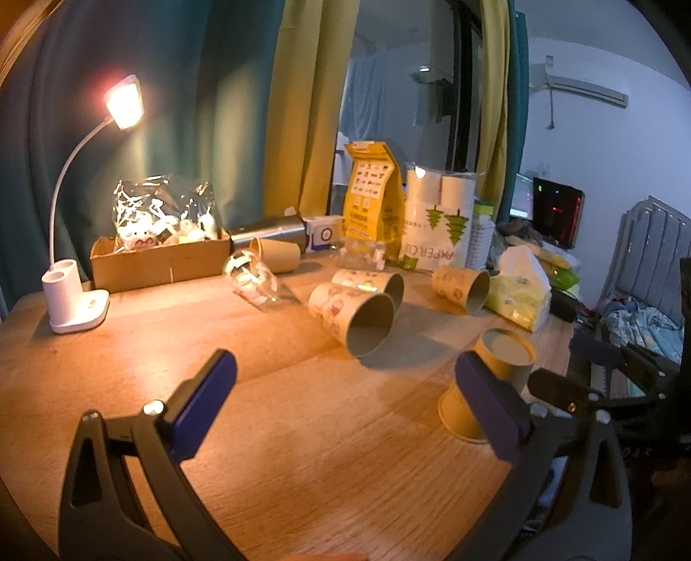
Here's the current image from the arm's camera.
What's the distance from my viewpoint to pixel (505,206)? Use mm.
1253 millimeters
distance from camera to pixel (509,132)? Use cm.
113.0 centimeters
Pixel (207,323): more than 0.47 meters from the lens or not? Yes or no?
no
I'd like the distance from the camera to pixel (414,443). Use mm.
181 millimeters
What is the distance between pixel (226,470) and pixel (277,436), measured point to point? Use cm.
5.1 centimeters
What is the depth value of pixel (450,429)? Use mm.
191 millimeters
